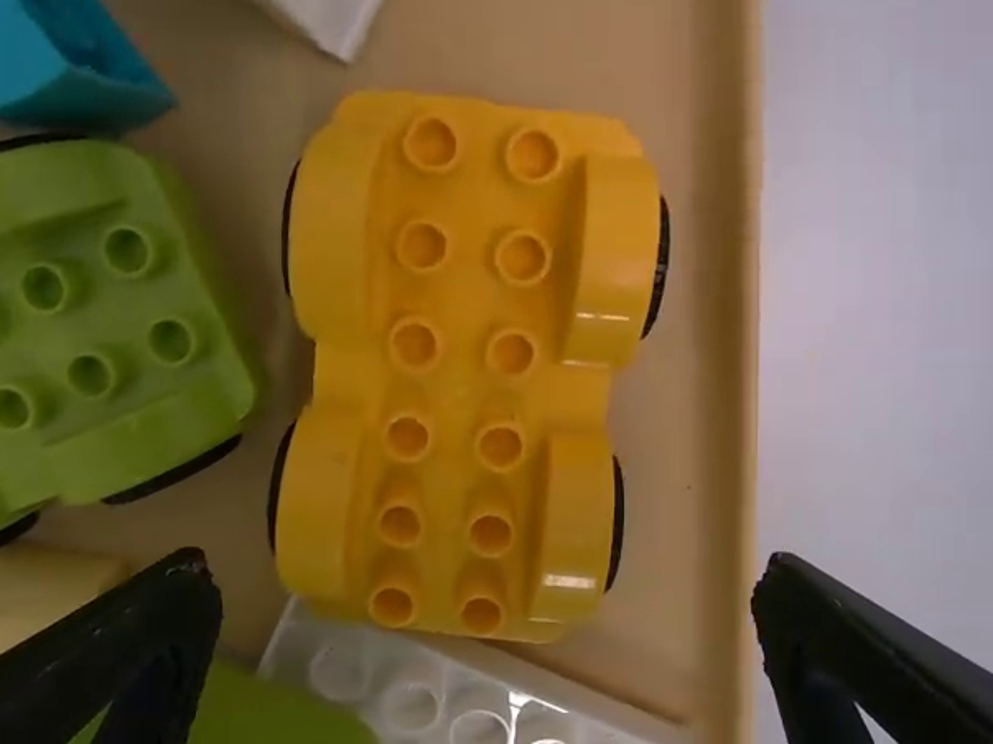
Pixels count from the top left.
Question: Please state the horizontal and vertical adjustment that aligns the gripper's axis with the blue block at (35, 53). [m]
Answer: 0.065m left, 0.071m up

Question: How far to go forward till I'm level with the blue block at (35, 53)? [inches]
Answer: approx. 1.3in

